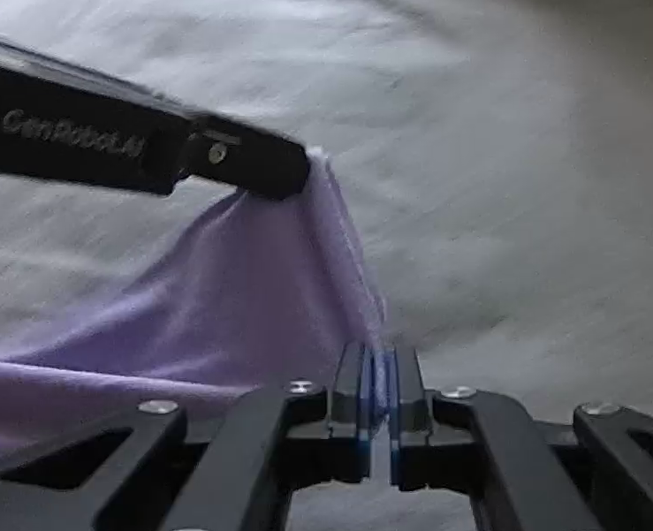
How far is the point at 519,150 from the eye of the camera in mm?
296

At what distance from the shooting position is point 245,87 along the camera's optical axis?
34.9 cm

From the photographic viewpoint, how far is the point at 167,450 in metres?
0.081

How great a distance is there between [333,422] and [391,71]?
0.291m

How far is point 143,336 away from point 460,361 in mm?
104

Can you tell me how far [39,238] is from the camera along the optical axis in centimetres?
26.9

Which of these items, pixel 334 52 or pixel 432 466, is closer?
pixel 432 466

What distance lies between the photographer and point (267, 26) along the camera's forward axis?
40.7cm

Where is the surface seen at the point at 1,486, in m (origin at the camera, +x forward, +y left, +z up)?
(0.065, 0.037, -0.026)

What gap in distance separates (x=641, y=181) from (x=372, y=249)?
13.1 cm

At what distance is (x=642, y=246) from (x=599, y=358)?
0.064 metres

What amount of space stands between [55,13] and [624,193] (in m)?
0.425

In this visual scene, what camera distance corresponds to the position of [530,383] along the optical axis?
209 mm

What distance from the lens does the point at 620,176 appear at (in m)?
0.279

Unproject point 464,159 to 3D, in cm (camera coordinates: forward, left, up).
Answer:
(29.4, -6.3, 4.8)

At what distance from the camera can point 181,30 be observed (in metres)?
0.412

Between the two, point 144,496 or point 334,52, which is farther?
point 334,52

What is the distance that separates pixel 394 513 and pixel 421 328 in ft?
0.235

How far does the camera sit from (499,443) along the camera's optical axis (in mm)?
80

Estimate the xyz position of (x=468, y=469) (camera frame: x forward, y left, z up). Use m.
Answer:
(0.092, -0.020, -0.030)
